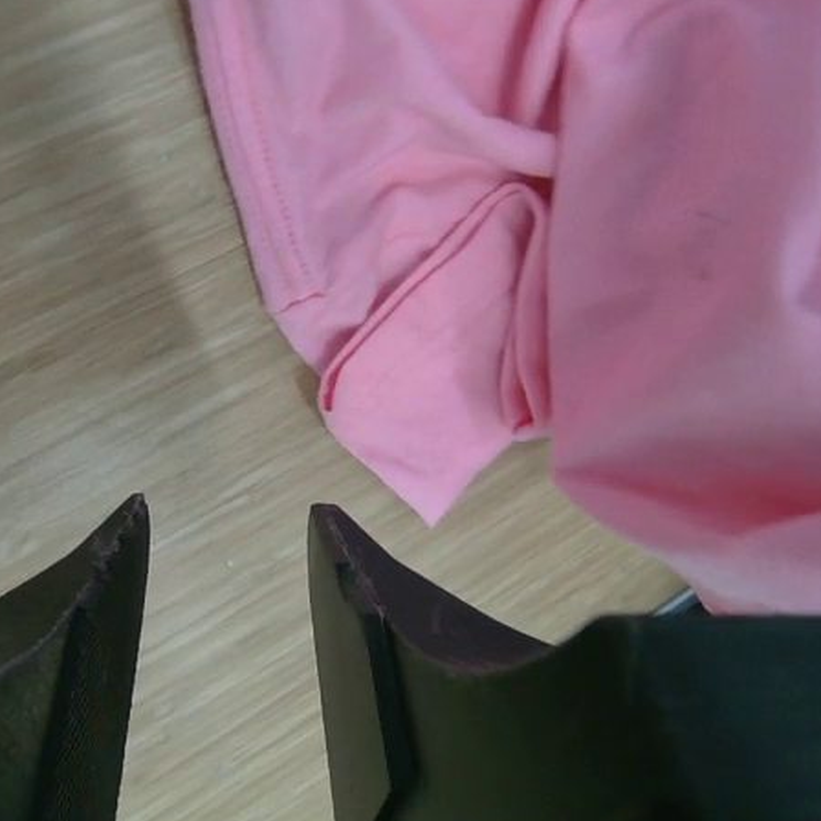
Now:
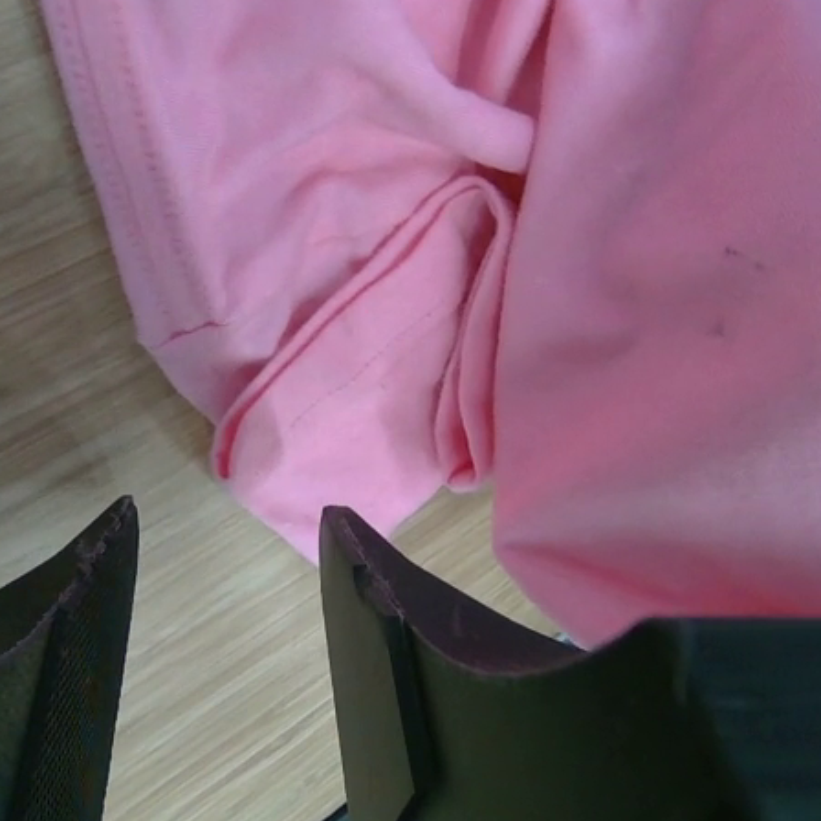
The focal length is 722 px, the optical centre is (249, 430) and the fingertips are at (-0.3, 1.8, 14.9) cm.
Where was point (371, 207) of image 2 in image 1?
[434, 210]
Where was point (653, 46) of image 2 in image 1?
[646, 74]
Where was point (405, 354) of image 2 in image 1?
[471, 323]
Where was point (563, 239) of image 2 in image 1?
[586, 224]
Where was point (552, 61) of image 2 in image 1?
[566, 93]
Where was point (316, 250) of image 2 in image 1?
[393, 243]
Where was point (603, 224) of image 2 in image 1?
[615, 210]
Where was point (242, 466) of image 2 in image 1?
[341, 414]
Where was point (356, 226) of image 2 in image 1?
[423, 224]
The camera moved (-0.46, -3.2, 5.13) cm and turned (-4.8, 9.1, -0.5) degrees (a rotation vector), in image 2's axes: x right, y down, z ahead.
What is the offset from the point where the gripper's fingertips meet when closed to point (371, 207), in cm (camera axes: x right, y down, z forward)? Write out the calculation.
Same point in image 1: (434, 210)
Lens distortion: small
Without the rotation = (434, 210) rotated by (4.8, -9.1, 0.5) degrees = (321, 150)
Parallax in y = 150 - 207 = -57 px
Pixels from centre = 150 - 430 = -280 px
Depth = (focal length * move down - pixels from centre * move ahead) / parallax = (722 * (-3.2) - (-280) * 5.13) / (-57) = (-2310.4 - (-1436.4)) / (-57) = -874 / (-57) = 15.3 cm
Right of the camera = (x - centre x) * depth / focal length = (371 - 249) * 15.3 / 722 = 2.6 cm
Down from the camera = (y - centre y) * depth / focal length = (207 - 430) * 15.3 / 722 = -4.7 cm
Offset = (right, down, depth) - fingertips = (2.6, -4.7, 15.3) - (-0.3, 1.8, 14.9) = (2.9, -6.5, 0.4) cm
Between the fingers? no
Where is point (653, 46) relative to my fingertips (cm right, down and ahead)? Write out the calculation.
Same point in image 1: (646, 74)
Lens distortion: small
Without the rotation = (646, 74) rotated by (4.8, -9.1, 0.5) degrees = (524, 28)
Parallax in x = 524 - 653 = -129 px
Pixels from centre = 524 - 249 = 275 px
Depth = (focal length * move right - pixels from centre * move ahead) / parallax = (722 * (-0.46) - 275 * 5.13) / (-129) = (-332.12 - 1410.75) / (-129) = -1742.87 / (-129) = 13.5 cm
Right of the camera ≈ 7.7 cm
Down from the camera ≈ -7.3 cm
Offset = (right, down, depth) - fingertips = (7.7, -7.3, 13.5) - (-0.3, 1.8, 14.9) = (8.0, -9.1, -1.4) cm
Between the fingers? no
